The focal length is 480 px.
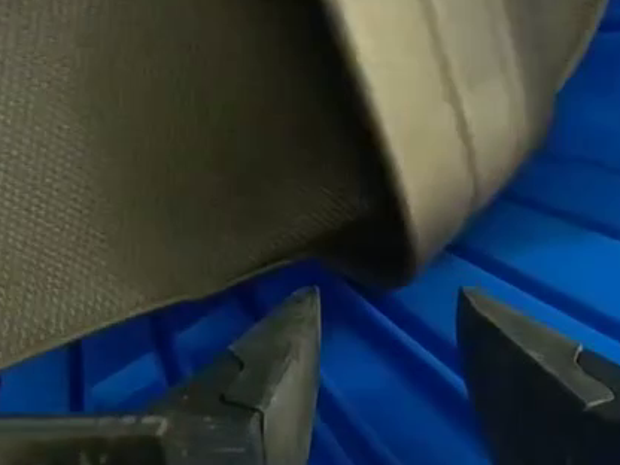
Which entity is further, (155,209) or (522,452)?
(155,209)

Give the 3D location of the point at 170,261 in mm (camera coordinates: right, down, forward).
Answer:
(-33, 7, 121)

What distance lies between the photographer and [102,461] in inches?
1.41

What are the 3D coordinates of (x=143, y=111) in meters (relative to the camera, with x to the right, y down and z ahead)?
(-0.036, -0.026, 0.108)

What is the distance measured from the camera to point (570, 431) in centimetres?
6.2

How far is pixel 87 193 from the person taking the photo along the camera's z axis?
0.363 feet

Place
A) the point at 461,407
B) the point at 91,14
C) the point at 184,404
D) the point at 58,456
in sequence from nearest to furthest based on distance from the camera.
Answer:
1. the point at 58,456
2. the point at 184,404
3. the point at 91,14
4. the point at 461,407

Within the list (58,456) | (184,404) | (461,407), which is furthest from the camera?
(461,407)

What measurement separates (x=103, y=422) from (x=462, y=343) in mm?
80

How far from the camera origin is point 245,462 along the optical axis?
0.162ft

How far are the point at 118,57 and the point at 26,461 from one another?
0.09 meters

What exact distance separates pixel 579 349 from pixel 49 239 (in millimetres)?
107

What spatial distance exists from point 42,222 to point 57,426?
0.09m

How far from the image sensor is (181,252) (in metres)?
0.12

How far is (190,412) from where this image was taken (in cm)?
5.8

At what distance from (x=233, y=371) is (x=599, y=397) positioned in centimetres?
4.8

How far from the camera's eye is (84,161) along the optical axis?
0.356ft

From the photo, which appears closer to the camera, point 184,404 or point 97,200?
point 184,404

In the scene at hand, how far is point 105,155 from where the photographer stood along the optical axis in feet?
0.36

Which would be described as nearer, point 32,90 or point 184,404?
point 184,404

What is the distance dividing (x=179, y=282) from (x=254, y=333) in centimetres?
5.0

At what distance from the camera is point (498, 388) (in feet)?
0.27

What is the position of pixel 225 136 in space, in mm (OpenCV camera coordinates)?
(-19, -22, 115)
